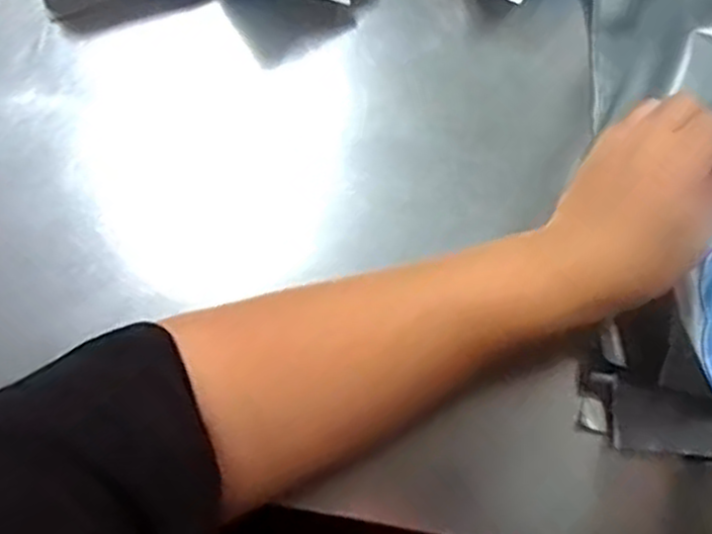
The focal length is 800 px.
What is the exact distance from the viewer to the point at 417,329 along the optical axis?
14.73 inches

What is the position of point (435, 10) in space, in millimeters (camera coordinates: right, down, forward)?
(57, -183, 543)

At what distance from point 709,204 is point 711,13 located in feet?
0.64

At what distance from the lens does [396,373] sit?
377mm

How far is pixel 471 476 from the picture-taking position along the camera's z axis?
0.45m

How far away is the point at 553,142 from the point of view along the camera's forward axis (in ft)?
1.65

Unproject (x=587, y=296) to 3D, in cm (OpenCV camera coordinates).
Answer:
(11.3, 1.3, 38.0)

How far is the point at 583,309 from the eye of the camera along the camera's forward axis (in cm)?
38.3

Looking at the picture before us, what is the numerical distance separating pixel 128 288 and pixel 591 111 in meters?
0.31

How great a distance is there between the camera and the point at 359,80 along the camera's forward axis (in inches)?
20.56

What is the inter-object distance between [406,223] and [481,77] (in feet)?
0.38

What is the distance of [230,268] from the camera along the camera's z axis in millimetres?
506

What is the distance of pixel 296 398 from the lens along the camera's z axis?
1.214ft

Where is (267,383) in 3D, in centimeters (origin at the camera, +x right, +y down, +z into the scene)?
(-3.6, 4.7, 36.7)

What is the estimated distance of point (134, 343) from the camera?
37.1 cm

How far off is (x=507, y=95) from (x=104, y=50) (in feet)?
0.89
